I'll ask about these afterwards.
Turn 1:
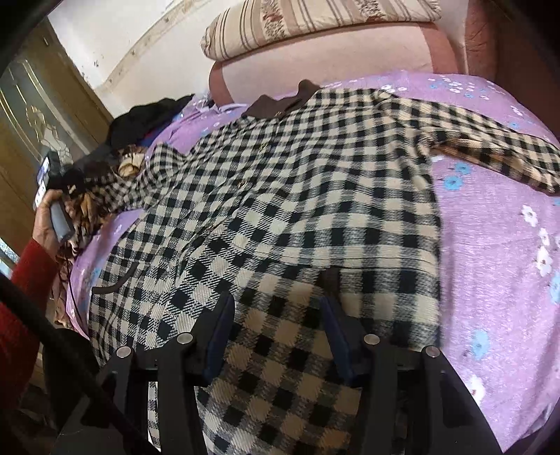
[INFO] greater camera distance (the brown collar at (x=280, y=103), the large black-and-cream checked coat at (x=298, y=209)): the brown collar
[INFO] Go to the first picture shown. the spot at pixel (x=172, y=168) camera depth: 38.4 cm
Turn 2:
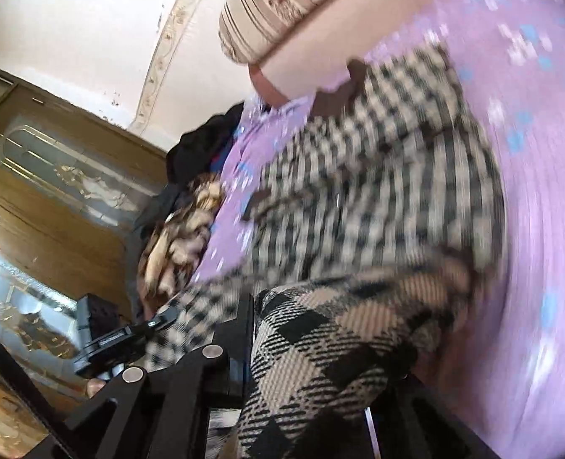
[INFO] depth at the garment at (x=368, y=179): 28.8 cm
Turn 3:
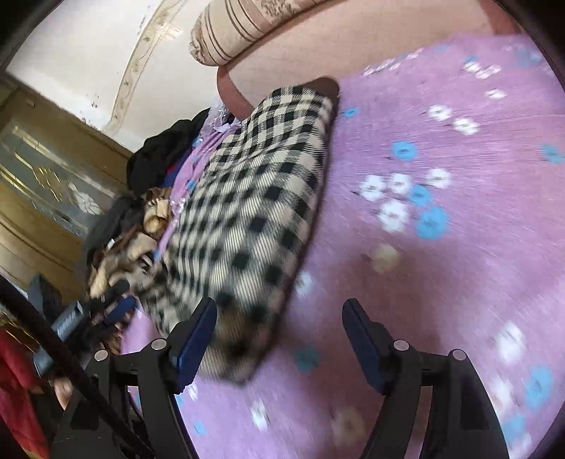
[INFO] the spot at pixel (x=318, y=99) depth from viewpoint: 22.0 cm
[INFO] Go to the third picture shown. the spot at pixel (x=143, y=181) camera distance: 68.2 cm
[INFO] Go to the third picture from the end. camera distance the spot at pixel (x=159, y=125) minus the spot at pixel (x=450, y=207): 57.9 cm
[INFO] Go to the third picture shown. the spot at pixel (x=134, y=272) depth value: 46.0 cm
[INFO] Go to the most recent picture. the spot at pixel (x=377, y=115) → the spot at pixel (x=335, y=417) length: 29.4 cm
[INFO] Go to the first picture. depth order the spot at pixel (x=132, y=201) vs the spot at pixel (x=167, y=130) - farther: the spot at pixel (x=167, y=130)
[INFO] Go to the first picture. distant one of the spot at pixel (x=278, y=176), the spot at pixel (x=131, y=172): the spot at pixel (x=131, y=172)
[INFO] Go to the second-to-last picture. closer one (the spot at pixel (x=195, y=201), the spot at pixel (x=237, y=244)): the spot at pixel (x=237, y=244)
